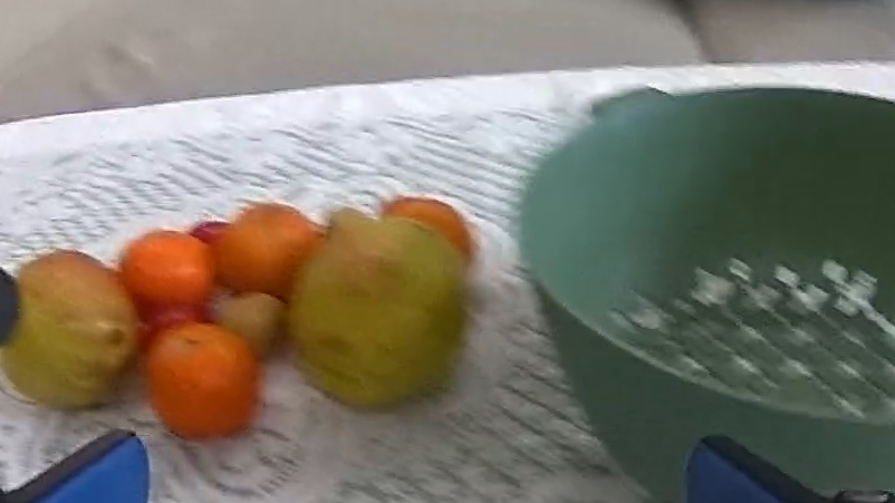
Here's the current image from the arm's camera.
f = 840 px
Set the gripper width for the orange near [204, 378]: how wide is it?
4.2 cm
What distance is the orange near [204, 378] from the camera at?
28.7 cm
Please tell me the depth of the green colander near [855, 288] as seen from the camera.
31.8 cm
